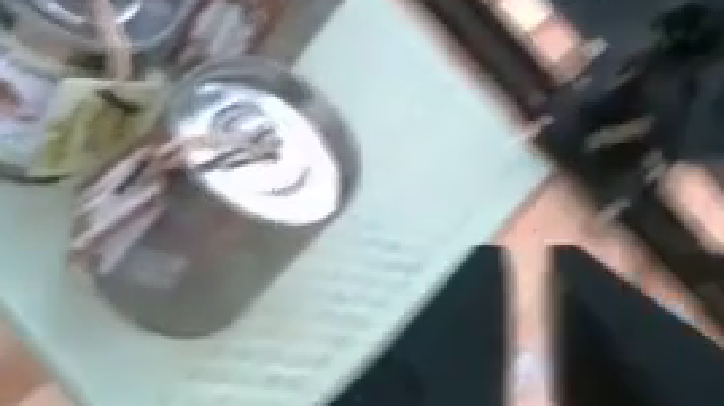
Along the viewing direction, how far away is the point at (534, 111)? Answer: 30.4 in.
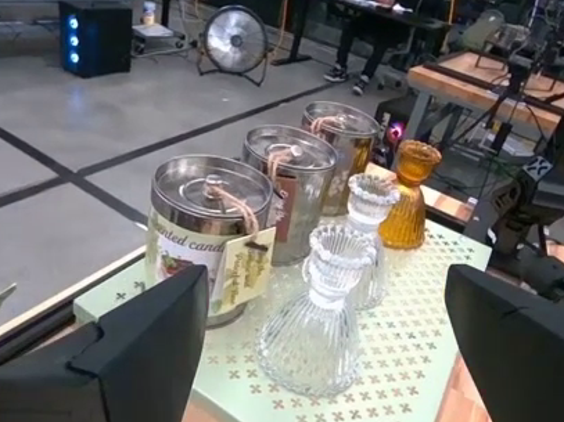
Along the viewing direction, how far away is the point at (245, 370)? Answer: 10.8 in.
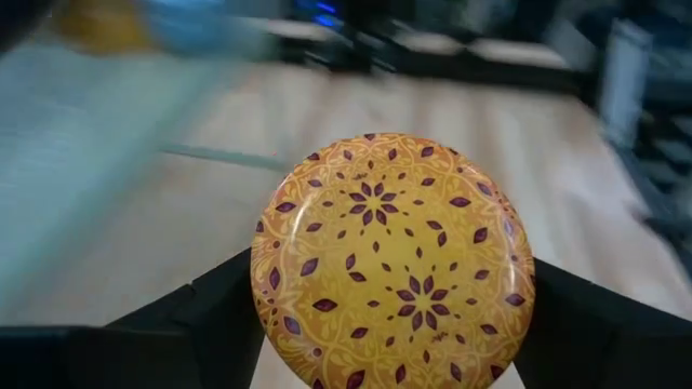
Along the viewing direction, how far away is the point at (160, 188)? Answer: 14.8 in.
